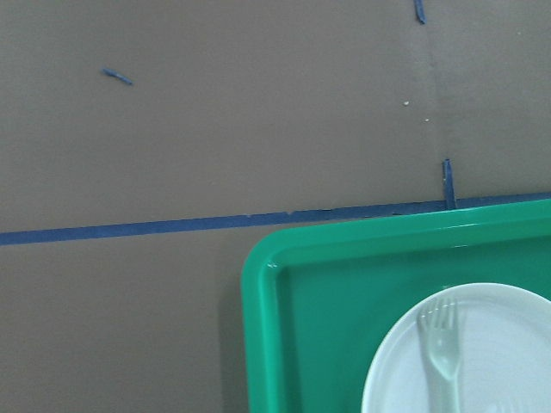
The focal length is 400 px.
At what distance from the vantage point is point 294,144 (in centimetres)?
34.0

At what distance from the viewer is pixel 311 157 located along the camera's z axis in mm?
336

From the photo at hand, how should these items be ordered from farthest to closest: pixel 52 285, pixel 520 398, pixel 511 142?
pixel 511 142, pixel 52 285, pixel 520 398

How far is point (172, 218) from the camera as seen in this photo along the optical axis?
32.8cm

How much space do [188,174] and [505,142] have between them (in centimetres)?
26.9

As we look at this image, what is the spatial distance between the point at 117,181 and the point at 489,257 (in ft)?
1.005

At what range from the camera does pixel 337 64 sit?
0.352 m

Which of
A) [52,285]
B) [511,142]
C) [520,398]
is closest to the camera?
[520,398]

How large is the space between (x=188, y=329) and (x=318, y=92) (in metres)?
0.224

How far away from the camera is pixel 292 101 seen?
346mm

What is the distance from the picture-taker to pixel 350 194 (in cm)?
32.8

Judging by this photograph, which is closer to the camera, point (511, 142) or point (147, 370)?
point (147, 370)

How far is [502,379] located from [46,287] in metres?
0.351

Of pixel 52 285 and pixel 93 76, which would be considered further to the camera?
pixel 93 76

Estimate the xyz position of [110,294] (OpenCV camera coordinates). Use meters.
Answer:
(-0.130, 0.067, 0.315)

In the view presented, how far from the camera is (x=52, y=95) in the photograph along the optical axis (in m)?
0.348

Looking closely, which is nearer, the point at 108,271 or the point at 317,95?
the point at 108,271

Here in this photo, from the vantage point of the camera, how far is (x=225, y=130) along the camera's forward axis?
34.3 cm

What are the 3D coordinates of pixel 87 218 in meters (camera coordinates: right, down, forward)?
(-0.154, 0.008, 0.327)

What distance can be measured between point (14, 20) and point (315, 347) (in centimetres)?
38.7

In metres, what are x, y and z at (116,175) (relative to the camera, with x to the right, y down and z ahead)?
(-0.133, -0.028, 0.335)

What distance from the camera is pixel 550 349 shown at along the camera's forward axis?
29.2cm

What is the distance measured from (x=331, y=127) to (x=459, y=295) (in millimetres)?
166
